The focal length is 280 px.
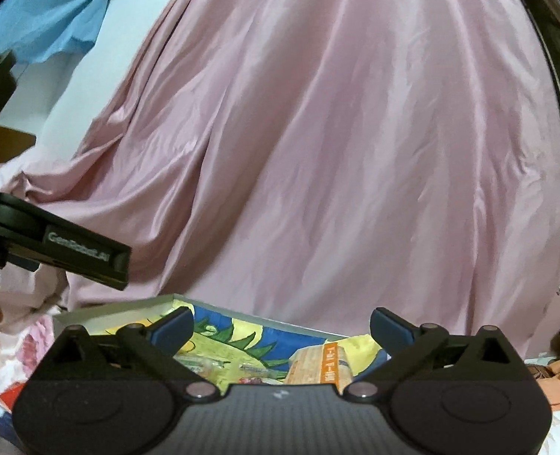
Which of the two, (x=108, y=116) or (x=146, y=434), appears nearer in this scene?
(x=146, y=434)

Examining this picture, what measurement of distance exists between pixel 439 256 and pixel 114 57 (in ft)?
4.370

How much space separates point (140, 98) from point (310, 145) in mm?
390

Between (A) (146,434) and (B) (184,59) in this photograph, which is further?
(B) (184,59)

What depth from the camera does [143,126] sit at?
514 mm

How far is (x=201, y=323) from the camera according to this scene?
418 mm

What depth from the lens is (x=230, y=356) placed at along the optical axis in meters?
0.320

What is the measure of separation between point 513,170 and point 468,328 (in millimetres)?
341

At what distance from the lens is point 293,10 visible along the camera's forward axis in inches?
18.98

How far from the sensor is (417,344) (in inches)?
2.85

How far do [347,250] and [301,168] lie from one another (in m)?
0.193

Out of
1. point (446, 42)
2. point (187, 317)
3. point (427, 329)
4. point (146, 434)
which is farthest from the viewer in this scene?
point (446, 42)

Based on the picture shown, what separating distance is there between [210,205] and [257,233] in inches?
4.69

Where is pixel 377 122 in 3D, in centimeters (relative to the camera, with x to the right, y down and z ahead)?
(17.4, -19.2, 45.1)

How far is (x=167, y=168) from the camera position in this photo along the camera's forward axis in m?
0.465

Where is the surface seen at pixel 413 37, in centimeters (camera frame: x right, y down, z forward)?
(27.1, -39.8, 42.0)

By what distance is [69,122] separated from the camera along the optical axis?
2.914 feet

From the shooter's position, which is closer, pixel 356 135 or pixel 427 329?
pixel 427 329

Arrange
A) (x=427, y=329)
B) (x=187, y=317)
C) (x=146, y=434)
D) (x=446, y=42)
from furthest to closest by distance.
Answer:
1. (x=446, y=42)
2. (x=187, y=317)
3. (x=427, y=329)
4. (x=146, y=434)

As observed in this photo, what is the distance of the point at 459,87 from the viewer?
44.2cm

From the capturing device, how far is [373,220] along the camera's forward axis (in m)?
0.453

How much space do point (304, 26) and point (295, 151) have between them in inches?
12.21

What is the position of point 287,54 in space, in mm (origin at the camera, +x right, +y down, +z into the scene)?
(15, -371, 506)
